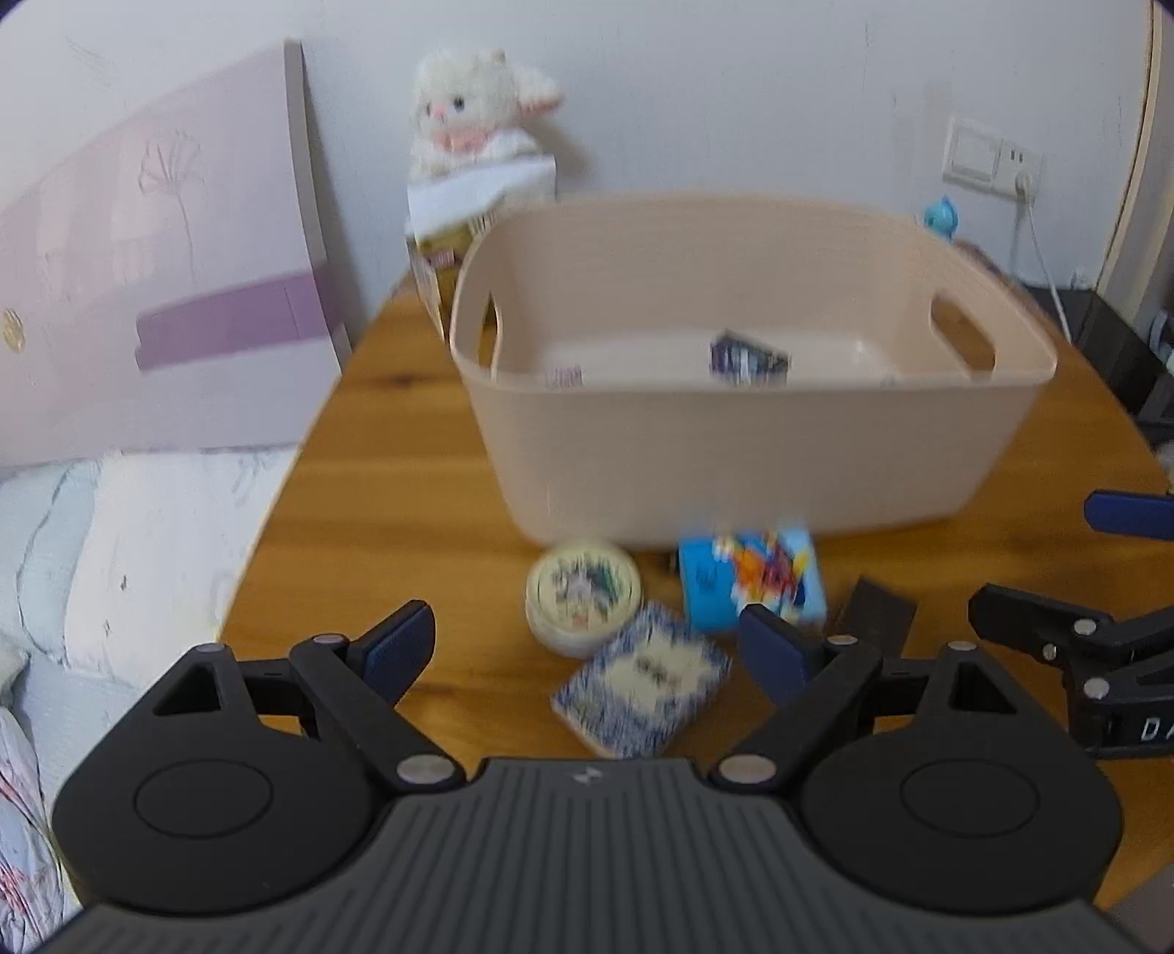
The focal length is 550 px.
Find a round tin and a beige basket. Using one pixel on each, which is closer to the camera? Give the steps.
Round tin: pixel (584, 595), depth ≈ 24.2 cm
Beige basket: pixel (756, 439), depth ≈ 20.2 cm
Comparison: 20.2 < 24.2
Answer: beige basket
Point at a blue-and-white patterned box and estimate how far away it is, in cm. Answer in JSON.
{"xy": [640, 689], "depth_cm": 20.9}
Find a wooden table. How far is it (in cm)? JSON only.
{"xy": [382, 469], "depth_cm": 33.5}
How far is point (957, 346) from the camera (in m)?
0.403
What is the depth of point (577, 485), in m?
0.227
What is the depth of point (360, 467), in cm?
33.7
